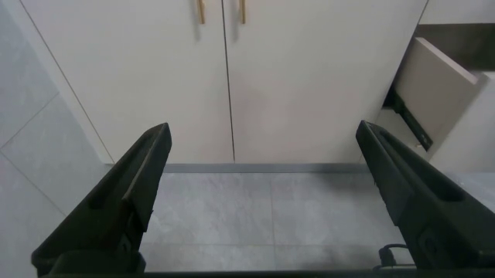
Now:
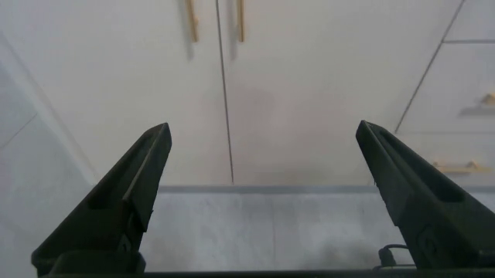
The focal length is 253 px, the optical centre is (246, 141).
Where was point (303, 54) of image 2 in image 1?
[296, 35]
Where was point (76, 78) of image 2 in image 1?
[96, 58]
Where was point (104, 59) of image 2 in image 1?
[122, 40]
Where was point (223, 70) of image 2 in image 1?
[226, 51]
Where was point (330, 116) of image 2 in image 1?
[322, 94]
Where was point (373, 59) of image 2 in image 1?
[358, 39]
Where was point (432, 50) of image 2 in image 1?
[409, 32]
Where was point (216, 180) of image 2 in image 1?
[218, 158]
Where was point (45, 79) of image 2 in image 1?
[68, 59]
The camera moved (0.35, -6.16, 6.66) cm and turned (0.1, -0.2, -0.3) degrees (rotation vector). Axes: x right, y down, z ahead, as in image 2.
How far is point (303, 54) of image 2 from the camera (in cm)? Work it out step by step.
Match in image 1: (296, 35)
Lens distortion: small
With the camera's turn undone = (296, 35) rotated by (-0.1, 0.2, 0.3) degrees = (297, 36)
Disparity in y = 36 − 54 = -18 px
Pixels from centre = 36 − 141 = -105 px
Depth = (focal length × move down − pixels from centre × move ahead) ÷ disparity = (253 × (-6.16) − (-105) × 6.66) ÷ (-18) = (-1558.48 − (-699.3)) ÷ (-18) = -859.18 ÷ (-18) = 47.7 cm
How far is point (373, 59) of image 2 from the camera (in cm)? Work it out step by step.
Match in image 1: (358, 39)
Lens distortion: small
With the camera's turn undone = (358, 39) rotated by (-0.1, 0.2, 0.3) degrees = (360, 40)
Disparity in y = 40 − 59 = -19 px
Pixels from centre = 40 − 141 = -101 px
Depth = (focal length × move down − pixels from centre × move ahead) ÷ disparity = (253 × (-6.16) − (-101) × 6.66) ÷ (-19) = (-1558.48 − (-672.66)) ÷ (-19) = -885.82 ÷ (-19) = 46.6 cm
